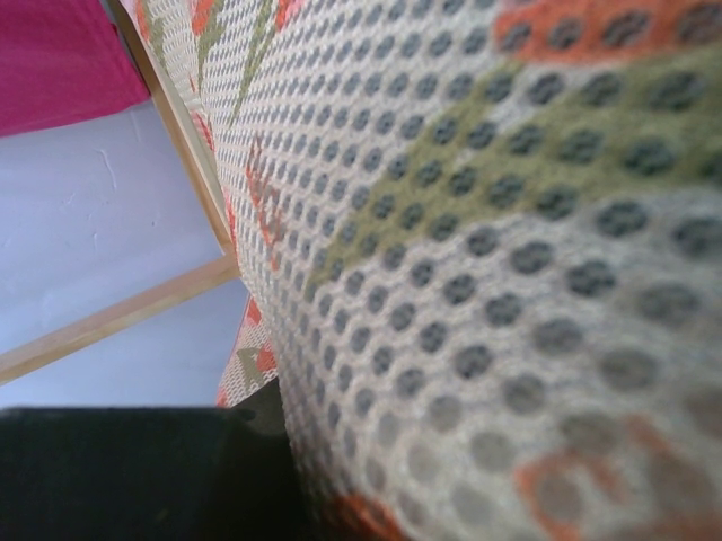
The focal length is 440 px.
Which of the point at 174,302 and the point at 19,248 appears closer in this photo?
the point at 174,302

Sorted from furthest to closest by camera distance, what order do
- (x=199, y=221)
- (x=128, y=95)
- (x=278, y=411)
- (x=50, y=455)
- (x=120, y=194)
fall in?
(x=199, y=221) → (x=120, y=194) → (x=128, y=95) → (x=278, y=411) → (x=50, y=455)

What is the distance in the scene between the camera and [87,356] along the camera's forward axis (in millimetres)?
689

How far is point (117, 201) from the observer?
2.097ft

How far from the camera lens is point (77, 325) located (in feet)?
1.756

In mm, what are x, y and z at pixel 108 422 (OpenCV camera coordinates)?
(-19, 11, 34)

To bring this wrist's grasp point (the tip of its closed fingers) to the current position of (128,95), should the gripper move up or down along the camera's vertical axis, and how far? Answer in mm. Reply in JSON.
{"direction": "up", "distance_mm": 239}

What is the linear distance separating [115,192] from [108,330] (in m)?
0.221

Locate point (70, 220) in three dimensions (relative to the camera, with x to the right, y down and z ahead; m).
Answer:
(-0.413, -0.078, 0.623)

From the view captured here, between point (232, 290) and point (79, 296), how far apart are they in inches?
8.97

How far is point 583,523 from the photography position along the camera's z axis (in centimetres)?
2.9

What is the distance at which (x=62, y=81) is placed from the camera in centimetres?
46.3

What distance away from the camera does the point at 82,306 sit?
2.191ft

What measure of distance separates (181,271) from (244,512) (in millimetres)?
729

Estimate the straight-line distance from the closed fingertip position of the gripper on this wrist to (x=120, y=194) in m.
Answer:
0.615

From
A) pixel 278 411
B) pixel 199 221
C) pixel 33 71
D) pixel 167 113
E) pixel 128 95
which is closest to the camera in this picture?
pixel 278 411

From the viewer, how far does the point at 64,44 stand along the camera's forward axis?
411 millimetres

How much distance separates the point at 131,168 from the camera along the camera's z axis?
24.84 inches

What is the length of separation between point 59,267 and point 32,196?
10.5 cm

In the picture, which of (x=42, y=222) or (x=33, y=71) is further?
(x=42, y=222)

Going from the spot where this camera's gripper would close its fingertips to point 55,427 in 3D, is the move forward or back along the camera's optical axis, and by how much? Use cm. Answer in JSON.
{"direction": "back", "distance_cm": 11.6}

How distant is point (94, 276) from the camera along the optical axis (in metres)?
0.662

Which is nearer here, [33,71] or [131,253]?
[33,71]

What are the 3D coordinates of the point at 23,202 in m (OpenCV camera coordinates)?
(-0.457, -0.099, 0.591)

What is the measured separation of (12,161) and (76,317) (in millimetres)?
235

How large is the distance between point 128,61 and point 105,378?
0.489 m

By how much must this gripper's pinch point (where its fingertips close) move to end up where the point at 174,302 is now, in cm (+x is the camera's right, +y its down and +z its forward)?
(-23.2, 1.5, 40.3)
